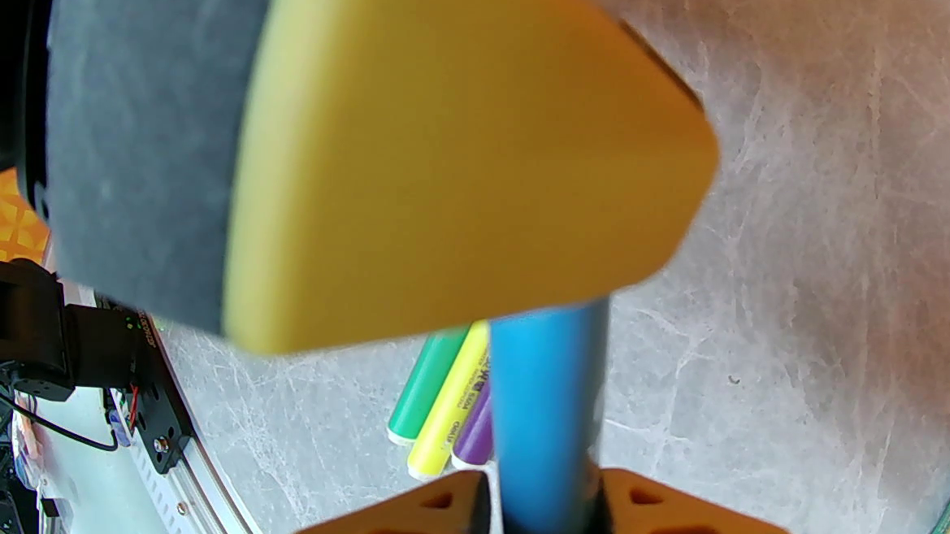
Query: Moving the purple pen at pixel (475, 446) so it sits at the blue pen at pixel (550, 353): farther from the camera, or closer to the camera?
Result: closer
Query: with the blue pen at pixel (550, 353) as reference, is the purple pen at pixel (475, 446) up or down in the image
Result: down
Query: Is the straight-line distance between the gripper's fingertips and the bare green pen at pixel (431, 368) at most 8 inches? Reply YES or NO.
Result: YES
